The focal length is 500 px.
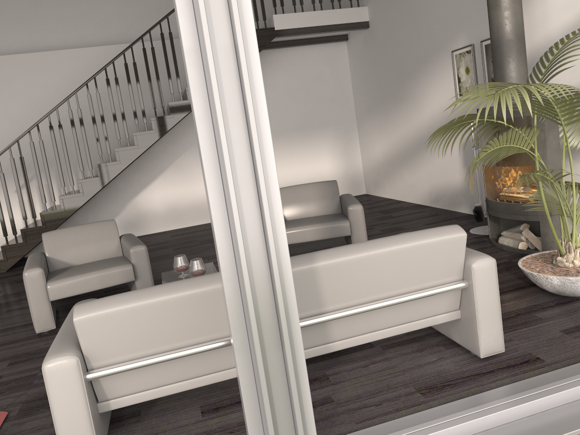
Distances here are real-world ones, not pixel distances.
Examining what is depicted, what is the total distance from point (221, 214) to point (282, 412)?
71 centimetres

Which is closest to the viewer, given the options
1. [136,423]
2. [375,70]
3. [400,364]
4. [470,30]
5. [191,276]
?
[136,423]

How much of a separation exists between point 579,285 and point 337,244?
9.07 ft

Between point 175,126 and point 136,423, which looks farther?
point 175,126

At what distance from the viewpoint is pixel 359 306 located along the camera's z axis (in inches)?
92.9

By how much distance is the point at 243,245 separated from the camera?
5.22 ft

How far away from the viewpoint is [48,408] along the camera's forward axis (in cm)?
272

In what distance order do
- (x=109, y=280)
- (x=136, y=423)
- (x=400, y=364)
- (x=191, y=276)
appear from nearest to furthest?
(x=136, y=423) < (x=400, y=364) < (x=191, y=276) < (x=109, y=280)

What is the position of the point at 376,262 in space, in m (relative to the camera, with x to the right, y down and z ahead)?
(0.40, 0.30, 2.31)

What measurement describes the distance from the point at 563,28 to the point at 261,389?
161 inches

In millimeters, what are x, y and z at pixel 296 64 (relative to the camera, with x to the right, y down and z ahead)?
(110, -2257, 8502)

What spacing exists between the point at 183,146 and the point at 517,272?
226 inches

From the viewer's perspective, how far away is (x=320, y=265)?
2230mm

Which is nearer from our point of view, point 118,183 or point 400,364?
point 400,364

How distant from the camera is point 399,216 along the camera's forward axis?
21.3 feet

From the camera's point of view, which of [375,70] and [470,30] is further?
[375,70]

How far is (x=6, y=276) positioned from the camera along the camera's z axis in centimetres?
641

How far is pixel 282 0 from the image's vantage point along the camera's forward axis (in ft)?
24.1

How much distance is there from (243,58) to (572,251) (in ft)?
8.60

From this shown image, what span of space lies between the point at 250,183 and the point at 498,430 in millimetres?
1368

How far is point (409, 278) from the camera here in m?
2.41

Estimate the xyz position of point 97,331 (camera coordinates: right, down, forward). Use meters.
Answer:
(-0.78, 0.54, 2.03)

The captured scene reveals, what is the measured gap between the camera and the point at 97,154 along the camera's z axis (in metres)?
7.82
